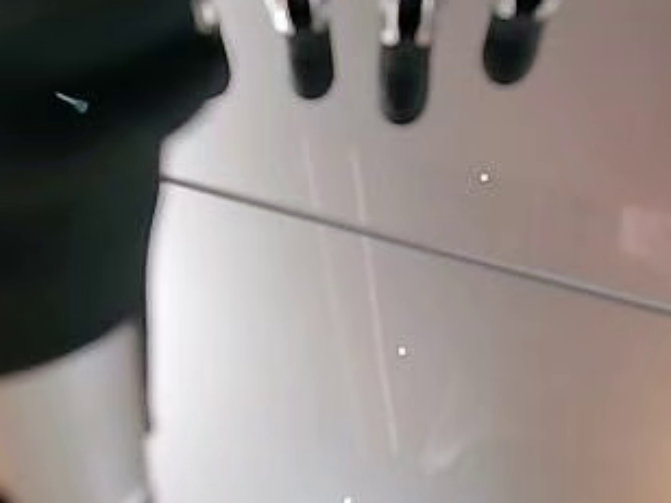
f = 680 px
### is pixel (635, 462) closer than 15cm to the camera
no

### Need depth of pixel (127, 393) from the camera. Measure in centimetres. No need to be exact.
8cm

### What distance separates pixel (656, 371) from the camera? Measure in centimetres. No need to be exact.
37cm

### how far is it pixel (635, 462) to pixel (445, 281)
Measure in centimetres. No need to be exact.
14cm

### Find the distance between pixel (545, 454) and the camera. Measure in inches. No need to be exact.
14in

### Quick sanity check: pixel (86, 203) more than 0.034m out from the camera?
yes

